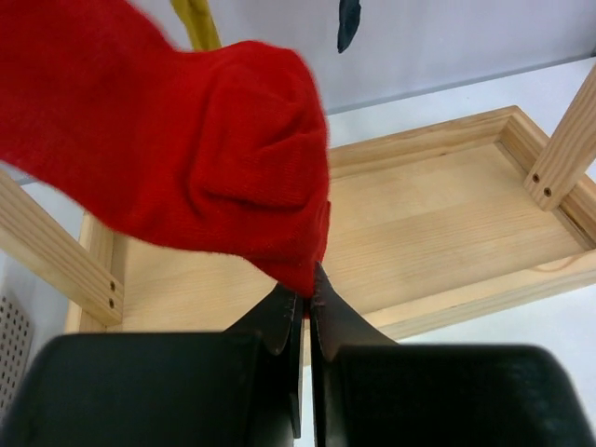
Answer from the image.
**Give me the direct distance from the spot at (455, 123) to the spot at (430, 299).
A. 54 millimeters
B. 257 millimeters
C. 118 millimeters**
B

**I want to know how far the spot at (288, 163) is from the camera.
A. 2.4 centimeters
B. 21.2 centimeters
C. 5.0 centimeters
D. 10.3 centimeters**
D

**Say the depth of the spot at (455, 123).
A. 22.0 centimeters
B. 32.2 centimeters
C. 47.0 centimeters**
C

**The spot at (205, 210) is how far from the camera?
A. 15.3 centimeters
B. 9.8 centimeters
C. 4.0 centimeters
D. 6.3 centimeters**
B

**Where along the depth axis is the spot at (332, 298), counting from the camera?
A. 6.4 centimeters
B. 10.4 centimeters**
B

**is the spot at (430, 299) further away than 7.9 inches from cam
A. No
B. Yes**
B

